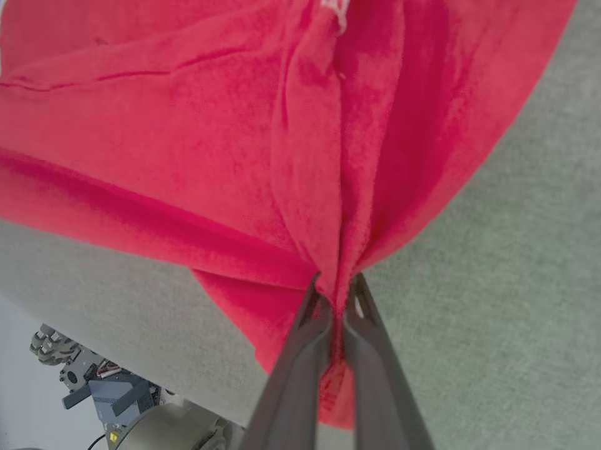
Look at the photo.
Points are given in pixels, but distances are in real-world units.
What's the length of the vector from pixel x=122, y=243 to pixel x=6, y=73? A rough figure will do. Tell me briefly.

4 in

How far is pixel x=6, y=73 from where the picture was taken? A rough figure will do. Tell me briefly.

6 in, roughly.

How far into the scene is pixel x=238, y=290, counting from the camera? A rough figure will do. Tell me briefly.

Somewhere near 5 in.

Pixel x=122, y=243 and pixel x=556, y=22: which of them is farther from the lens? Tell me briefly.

That's pixel x=122, y=243.

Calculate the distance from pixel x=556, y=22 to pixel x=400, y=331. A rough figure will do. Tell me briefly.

Best guess: 5 in.

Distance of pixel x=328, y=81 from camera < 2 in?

No.

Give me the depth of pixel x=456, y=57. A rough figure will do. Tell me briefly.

4 in from the camera.

